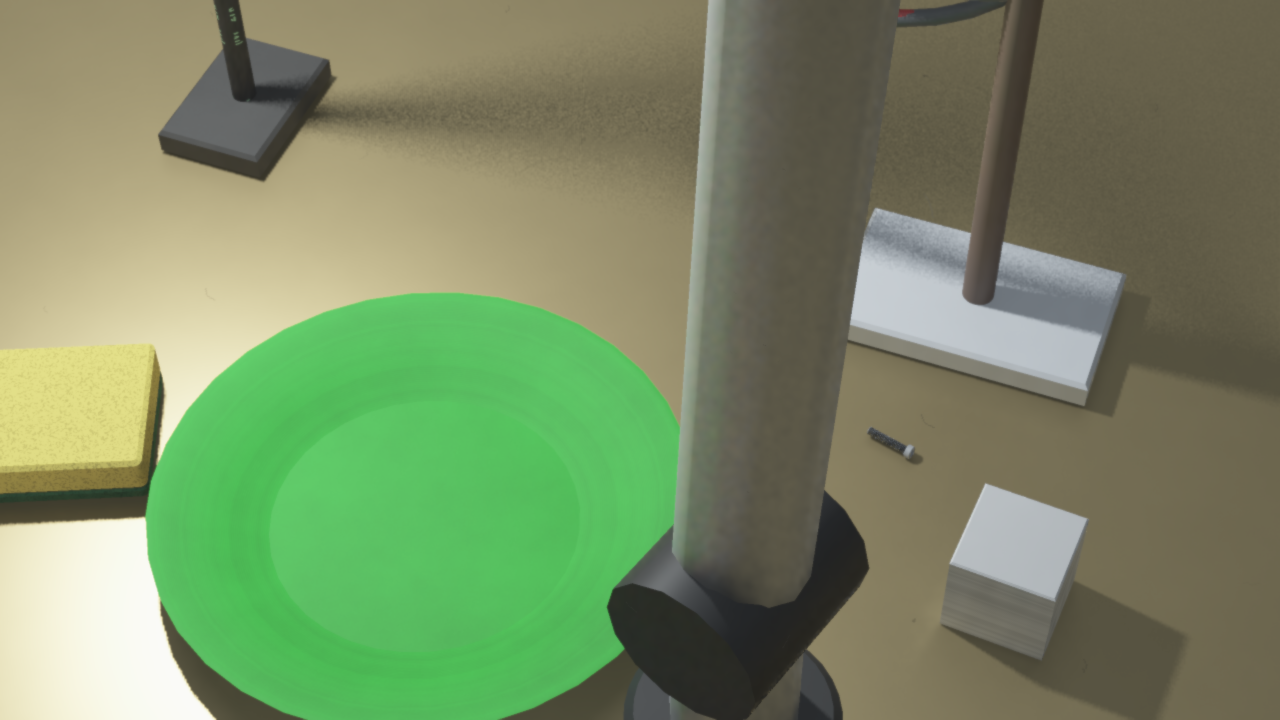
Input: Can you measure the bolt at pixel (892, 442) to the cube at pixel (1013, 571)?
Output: They're about 11.6 cm apart.
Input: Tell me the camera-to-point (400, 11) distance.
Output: The camera is 121.9 cm from point (400, 11).
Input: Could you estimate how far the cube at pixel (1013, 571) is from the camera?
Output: I'd say 91.9 cm.
